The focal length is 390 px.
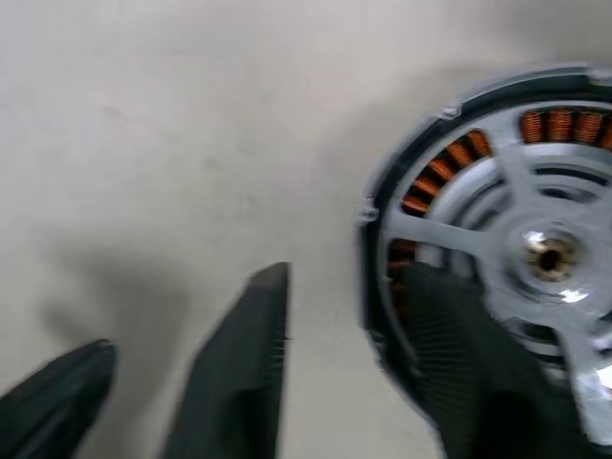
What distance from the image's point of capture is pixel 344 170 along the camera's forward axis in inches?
5.67

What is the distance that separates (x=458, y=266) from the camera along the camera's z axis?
0.336 ft

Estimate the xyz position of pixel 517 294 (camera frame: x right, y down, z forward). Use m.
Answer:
(0.053, 0.016, 0.096)

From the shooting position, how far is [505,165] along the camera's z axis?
10.1 cm

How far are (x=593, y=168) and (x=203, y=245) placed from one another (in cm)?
13.7

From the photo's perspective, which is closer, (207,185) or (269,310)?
(269,310)

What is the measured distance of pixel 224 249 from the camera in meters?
0.161

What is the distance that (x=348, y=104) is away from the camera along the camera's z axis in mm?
147

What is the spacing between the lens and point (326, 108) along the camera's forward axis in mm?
151

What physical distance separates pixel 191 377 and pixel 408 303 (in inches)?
2.11

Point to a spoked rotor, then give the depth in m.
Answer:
[545,254], 0.096 m

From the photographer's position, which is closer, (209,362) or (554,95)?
(209,362)

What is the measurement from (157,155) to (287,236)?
7.9 centimetres

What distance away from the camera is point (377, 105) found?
0.142 m

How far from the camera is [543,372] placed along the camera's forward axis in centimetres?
6.3

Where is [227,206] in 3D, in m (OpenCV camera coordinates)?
(-0.033, -0.010, 0.164)

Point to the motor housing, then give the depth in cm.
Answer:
[501, 261], 9.8 cm

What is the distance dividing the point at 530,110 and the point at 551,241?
0.112 feet

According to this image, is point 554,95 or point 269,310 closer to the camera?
point 269,310
